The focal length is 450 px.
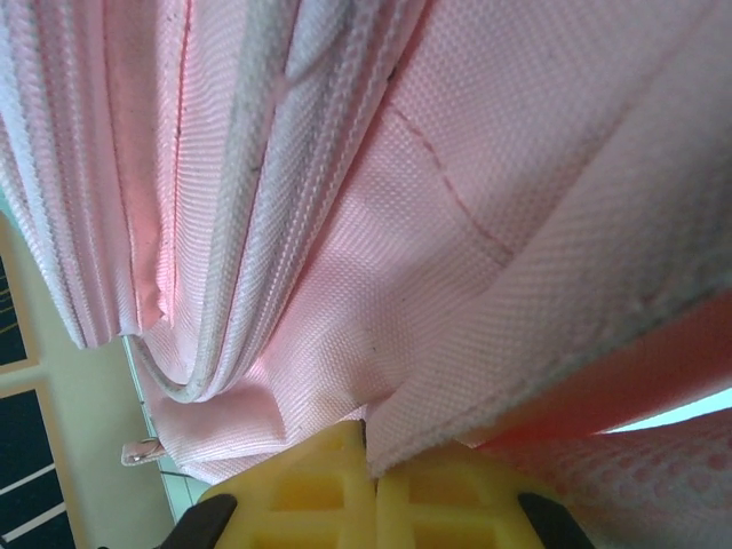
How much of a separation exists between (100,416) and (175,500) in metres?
0.16

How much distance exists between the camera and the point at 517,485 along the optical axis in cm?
6.4

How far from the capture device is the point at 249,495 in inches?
2.48

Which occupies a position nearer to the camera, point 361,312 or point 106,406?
point 361,312

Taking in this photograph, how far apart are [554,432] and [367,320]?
0.133 feet

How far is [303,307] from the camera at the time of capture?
100mm

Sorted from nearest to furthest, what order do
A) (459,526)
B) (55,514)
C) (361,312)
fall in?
(459,526) → (361,312) → (55,514)

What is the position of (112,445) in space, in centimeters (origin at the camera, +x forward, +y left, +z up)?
(64.0, 36.2, -23.7)

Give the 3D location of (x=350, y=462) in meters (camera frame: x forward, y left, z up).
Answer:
(0.072, 0.002, -0.029)

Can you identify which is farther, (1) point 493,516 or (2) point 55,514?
(2) point 55,514

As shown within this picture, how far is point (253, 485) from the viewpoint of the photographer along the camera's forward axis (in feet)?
0.21

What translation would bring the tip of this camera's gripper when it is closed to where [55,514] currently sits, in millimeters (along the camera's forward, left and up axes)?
(492, 408, -273)

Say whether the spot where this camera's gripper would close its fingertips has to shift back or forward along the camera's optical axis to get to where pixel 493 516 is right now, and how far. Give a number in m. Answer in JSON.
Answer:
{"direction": "back", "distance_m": 0.035}

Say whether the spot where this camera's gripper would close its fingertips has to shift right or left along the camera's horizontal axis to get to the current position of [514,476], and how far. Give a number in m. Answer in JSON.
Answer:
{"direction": "right", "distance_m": 0.020}

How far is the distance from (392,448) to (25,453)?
2.349 feet

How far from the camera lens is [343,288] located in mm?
92

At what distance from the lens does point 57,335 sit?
0.64m

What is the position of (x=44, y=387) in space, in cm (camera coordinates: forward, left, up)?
(61.8, 44.5, -14.9)

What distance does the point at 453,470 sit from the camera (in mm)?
70

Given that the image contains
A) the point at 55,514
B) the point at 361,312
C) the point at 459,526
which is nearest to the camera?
the point at 459,526

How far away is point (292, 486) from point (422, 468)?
0.80 inches

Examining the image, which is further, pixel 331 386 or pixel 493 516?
pixel 331 386

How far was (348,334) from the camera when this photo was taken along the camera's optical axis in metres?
0.09

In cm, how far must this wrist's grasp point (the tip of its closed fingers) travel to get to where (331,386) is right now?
1.6

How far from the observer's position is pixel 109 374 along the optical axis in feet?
2.17

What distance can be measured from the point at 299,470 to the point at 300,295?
40 millimetres
